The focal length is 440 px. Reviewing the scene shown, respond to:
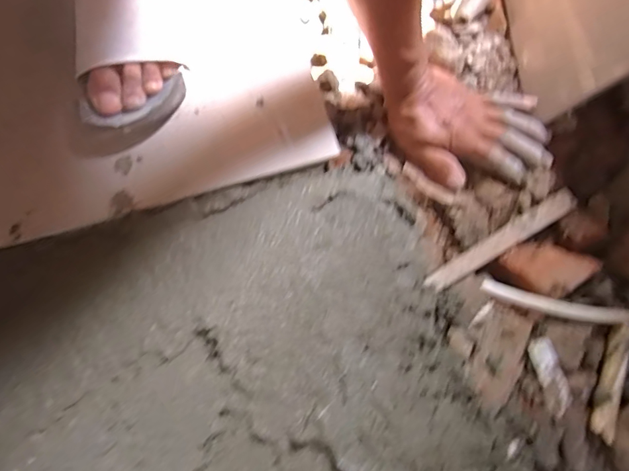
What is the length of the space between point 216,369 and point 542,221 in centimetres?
32.0

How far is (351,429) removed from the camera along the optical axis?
1.109ft

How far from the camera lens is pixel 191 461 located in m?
0.34

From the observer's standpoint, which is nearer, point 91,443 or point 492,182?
point 91,443

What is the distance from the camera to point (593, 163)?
0.43 metres

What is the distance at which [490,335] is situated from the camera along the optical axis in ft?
1.25

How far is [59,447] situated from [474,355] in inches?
13.60

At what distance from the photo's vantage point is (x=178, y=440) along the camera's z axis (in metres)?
0.35

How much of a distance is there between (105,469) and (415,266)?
298 mm

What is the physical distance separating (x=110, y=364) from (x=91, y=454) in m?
0.07

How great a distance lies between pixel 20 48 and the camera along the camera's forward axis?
1.958 ft

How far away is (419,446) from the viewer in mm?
334

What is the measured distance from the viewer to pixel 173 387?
0.36 meters

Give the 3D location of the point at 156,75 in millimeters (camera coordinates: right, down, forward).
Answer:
(-150, -152, 417)

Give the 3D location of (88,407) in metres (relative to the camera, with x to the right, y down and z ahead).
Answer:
(-0.182, 0.138, 0.354)

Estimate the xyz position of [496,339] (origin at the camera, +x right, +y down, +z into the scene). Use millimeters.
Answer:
(157, 89, 380)

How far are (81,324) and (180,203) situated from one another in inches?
5.25

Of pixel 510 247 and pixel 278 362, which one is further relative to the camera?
pixel 510 247

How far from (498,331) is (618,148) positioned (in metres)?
0.22

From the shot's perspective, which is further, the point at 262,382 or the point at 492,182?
the point at 492,182

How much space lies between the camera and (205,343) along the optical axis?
37.5 centimetres
